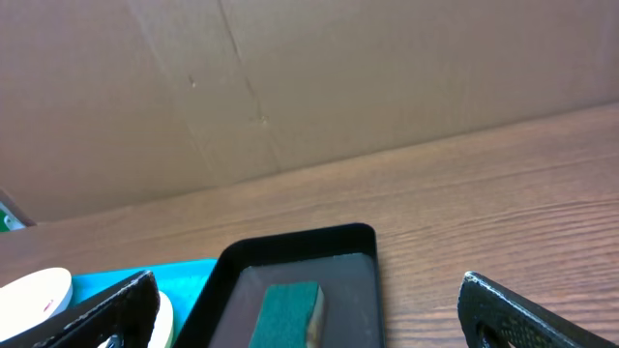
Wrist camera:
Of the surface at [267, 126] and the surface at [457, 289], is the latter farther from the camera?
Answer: nope
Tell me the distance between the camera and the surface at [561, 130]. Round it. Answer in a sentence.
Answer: That's 49 centimetres.
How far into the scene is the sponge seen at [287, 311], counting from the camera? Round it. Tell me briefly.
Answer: Depth: 29 centimetres.
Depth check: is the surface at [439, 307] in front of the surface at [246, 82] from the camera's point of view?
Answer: yep
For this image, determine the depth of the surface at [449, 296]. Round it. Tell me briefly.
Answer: 29 centimetres, roughly.
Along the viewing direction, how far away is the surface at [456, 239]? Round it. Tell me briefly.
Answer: 35 centimetres or so.
